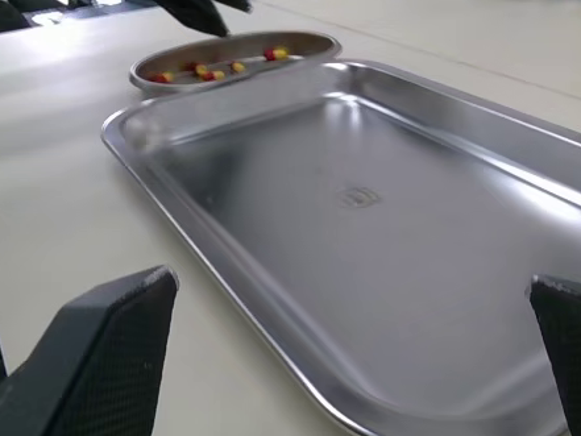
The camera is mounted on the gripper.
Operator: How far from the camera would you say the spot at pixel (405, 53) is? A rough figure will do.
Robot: 0.51 m
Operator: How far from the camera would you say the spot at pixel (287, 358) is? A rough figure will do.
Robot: 0.15 m
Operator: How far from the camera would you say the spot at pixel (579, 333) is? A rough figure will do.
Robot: 0.08 m
